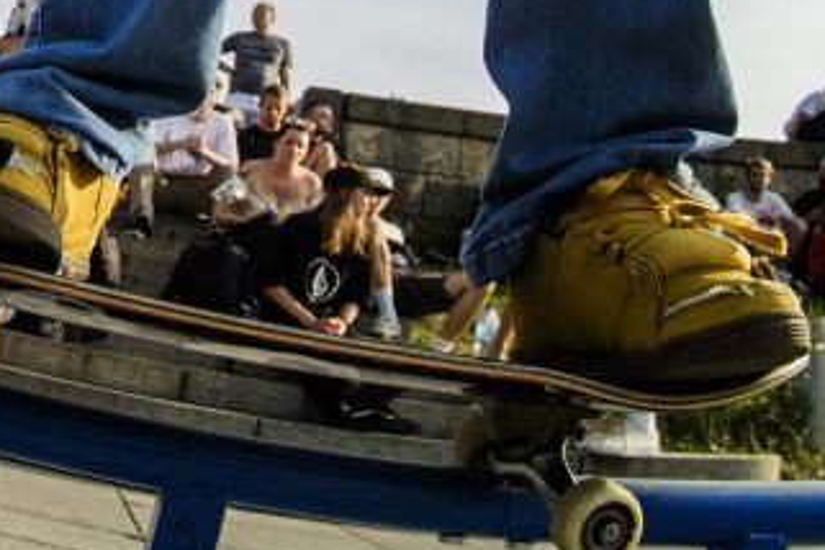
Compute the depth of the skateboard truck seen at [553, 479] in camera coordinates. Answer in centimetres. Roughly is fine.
117 centimetres
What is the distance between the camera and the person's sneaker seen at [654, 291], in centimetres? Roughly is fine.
107 centimetres
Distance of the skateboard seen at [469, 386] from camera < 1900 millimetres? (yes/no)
yes
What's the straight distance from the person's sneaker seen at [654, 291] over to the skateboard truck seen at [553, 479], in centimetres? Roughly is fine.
19 centimetres
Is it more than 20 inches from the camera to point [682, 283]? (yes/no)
yes
